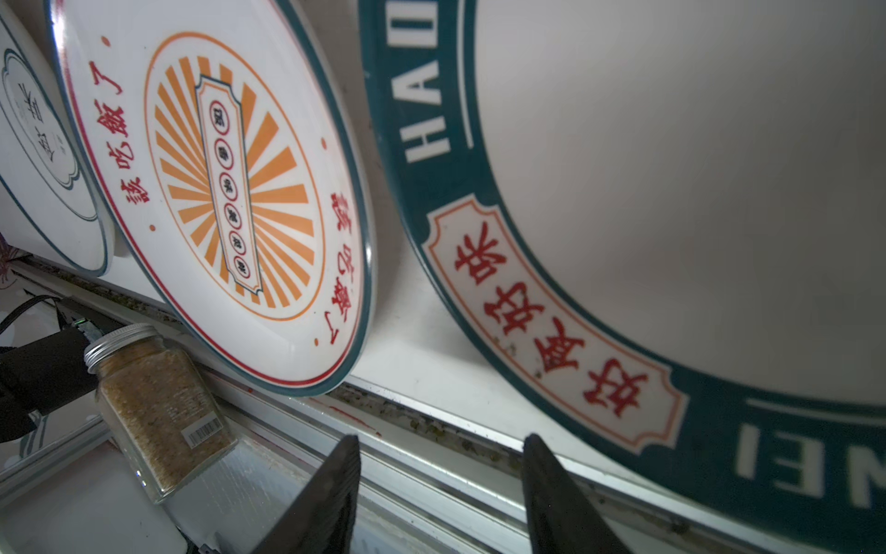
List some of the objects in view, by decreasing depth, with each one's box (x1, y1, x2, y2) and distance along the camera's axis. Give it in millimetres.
1. white plate with green rim: [49, 0, 374, 396], 123 mm
2. white plate with green rim: [360, 0, 886, 551], 71 mm

